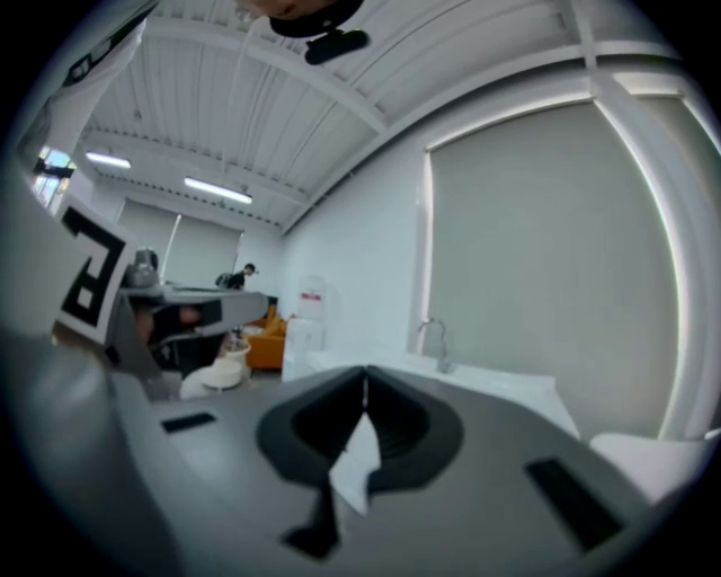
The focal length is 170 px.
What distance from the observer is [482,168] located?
90.7 cm

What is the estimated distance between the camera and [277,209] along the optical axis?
3265mm

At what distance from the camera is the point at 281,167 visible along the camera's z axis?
204.6 cm

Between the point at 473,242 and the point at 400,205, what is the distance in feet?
2.016

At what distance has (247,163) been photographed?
6.281 feet

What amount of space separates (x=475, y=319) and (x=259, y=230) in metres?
4.671

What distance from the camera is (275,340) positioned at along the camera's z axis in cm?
188.6

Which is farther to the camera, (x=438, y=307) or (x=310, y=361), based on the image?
(x=438, y=307)

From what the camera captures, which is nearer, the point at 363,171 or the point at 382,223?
the point at 382,223

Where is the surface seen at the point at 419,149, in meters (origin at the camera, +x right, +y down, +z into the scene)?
(0.486, -1.173, 1.218)

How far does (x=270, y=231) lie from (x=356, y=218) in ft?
10.960

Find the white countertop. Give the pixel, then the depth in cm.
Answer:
(496, 382), 56.1 cm

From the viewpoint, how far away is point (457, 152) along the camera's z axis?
3.499 ft

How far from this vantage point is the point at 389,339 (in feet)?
3.492

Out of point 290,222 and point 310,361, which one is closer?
point 310,361

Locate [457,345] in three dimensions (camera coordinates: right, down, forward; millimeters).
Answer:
(555, 368, 896)

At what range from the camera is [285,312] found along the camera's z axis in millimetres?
3024

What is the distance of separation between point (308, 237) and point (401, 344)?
2.428 metres
